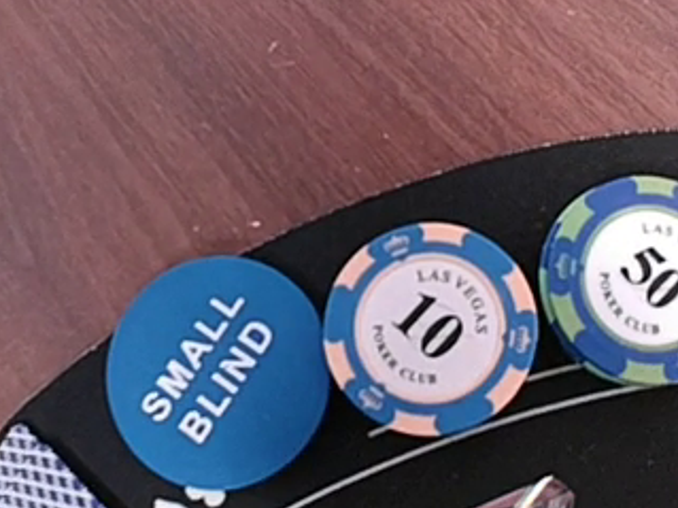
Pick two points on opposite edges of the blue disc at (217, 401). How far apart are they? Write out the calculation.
Real size ≈ 4.8 cm
Endpoints: (217, 258), (217, 489)
Size in the image = 489 − 258 = 231 px
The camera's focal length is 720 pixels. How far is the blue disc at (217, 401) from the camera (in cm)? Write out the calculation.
Distance = focal length × real size / size in the image = 720 × 4.8 / 231 = 15.0 cm
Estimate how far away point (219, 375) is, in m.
0.144
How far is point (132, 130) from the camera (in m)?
0.172
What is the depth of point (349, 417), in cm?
14.0
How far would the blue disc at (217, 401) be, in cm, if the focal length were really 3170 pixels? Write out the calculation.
Distance = focal length × real size / size in the image = 3170 × 4.8 / 231 = 65.9 cm
